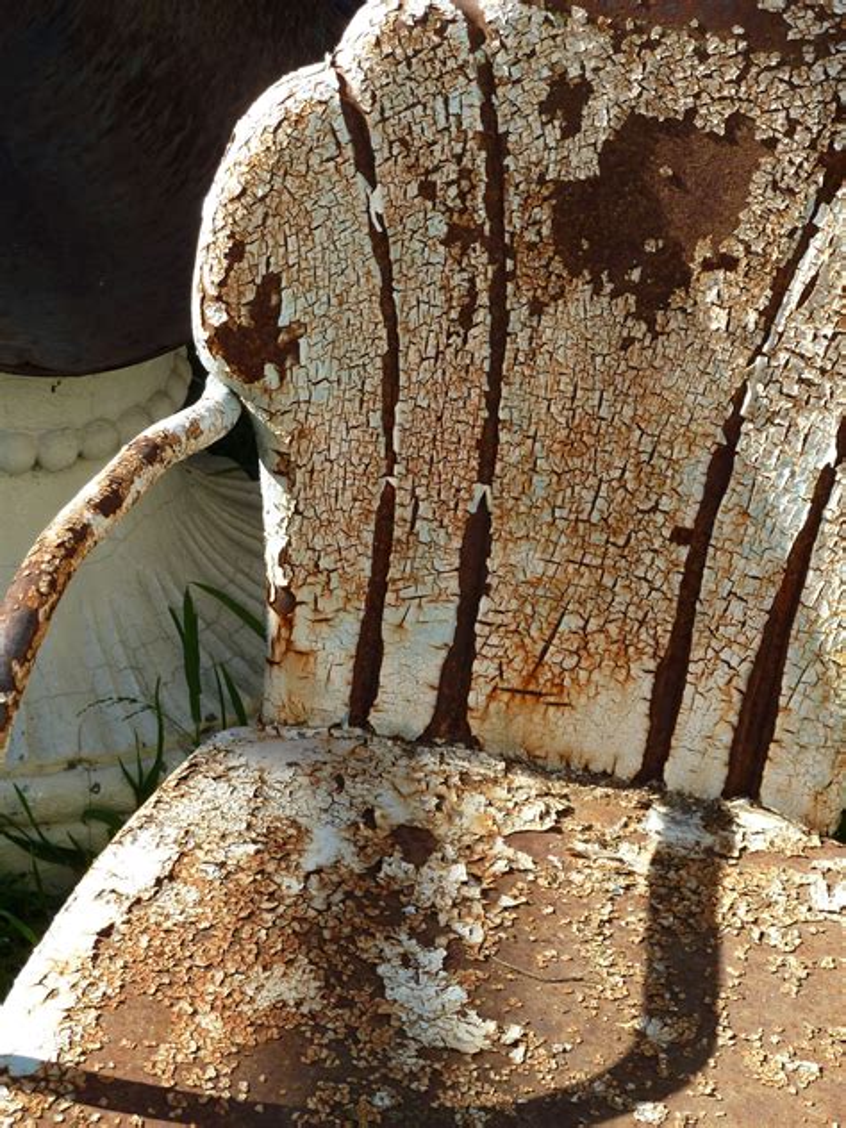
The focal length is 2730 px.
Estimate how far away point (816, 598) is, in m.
1.653
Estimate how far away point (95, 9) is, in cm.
187.3
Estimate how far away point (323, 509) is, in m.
1.653
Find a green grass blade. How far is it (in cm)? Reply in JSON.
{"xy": [191, 659], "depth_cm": 212.4}
